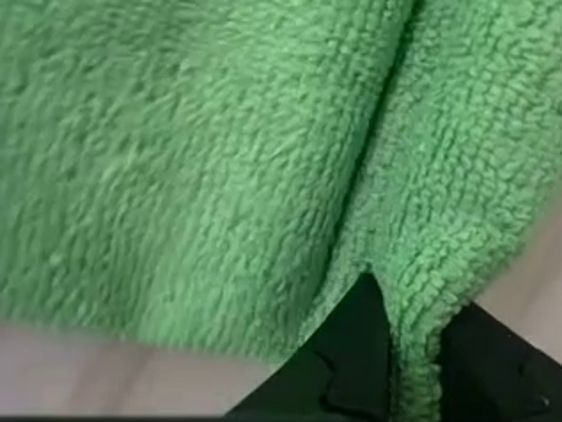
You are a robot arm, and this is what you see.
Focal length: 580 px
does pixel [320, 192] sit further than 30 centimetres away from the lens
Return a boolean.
False

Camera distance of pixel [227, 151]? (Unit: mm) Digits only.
106

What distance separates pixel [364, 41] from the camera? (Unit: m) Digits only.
0.102

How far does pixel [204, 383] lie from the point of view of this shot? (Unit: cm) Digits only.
12.0

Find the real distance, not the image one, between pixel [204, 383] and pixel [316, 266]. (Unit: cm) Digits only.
3.3

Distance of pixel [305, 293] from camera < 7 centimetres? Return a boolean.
False

